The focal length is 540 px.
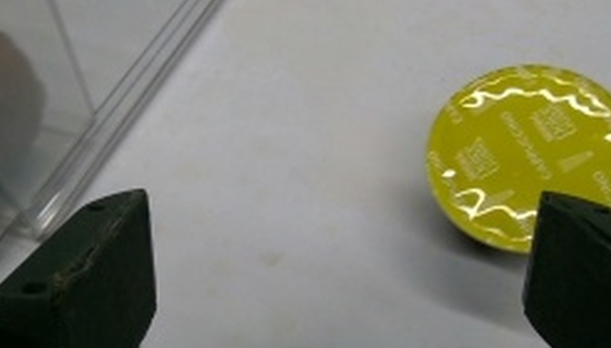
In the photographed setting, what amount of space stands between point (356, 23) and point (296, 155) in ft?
0.263

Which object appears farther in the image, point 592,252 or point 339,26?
point 339,26

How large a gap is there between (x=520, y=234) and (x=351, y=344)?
0.178 feet

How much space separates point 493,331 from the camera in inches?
5.95

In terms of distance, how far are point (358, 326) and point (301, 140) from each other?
0.237ft

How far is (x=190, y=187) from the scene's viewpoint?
17.9cm

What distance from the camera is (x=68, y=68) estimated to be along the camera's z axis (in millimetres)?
160

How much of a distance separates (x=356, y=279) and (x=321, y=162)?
0.046 meters

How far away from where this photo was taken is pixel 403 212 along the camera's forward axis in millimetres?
176

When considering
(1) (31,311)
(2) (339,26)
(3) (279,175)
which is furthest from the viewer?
(2) (339,26)

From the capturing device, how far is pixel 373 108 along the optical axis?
20.6cm

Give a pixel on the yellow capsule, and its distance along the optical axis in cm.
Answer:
(535, 155), 14.9 cm

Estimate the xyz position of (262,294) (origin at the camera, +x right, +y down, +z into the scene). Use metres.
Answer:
(-0.013, 0.035, 0.155)

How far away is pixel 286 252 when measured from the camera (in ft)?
0.540

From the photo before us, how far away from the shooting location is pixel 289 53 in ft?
0.735

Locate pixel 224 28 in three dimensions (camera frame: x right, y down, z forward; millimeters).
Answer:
(-34, -61, 232)

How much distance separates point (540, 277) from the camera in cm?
8.8

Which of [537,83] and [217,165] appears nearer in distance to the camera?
[537,83]
